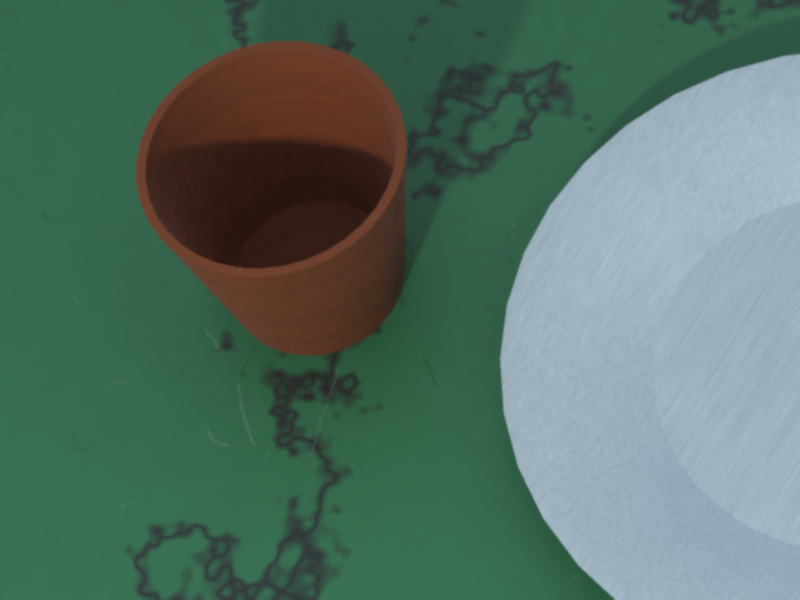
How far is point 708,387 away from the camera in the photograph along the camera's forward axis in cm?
82.2

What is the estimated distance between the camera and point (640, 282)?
33.04 inches

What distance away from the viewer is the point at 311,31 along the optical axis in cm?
91.6

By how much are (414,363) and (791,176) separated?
13.7 centimetres

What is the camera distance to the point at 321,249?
0.87 metres

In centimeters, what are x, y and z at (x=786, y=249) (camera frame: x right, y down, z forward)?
(12.4, -1.6, 84.1)

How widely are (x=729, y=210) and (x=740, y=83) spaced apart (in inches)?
1.70

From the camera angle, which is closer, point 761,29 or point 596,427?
point 596,427

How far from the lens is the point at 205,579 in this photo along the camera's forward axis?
823mm

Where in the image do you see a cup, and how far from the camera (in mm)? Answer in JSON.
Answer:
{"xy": [283, 191], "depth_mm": 872}

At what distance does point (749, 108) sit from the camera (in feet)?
2.81

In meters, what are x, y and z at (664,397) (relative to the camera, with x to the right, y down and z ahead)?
(0.083, 0.031, 0.823)

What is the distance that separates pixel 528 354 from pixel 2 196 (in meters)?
0.20

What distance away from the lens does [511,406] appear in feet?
2.67

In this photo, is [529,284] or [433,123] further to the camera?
[433,123]

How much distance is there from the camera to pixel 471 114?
88.9 centimetres

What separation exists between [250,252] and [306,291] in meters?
0.08
